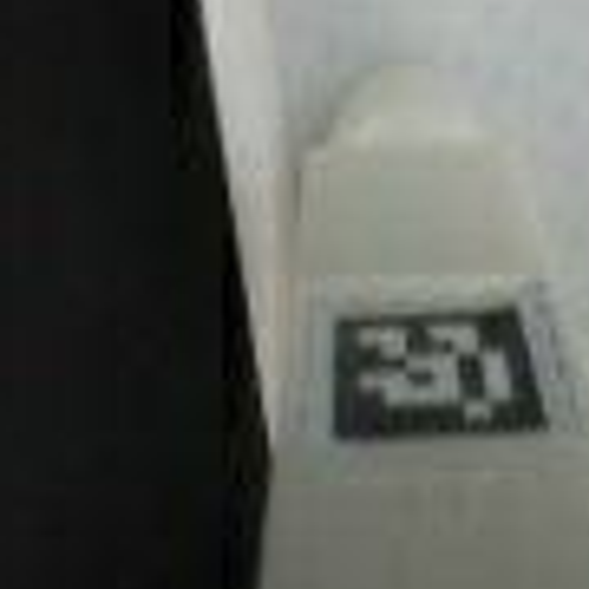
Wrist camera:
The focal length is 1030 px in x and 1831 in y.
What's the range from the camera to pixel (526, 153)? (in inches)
Close to 7.4 in.
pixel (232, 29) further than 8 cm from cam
yes
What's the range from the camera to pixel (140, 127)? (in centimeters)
19.5 cm from the camera.
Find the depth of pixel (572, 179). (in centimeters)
Somewhere near 18.9 cm.
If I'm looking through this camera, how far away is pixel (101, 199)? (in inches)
Depth: 7.8 in.
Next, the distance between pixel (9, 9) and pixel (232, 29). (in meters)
Roughly 0.043 m.
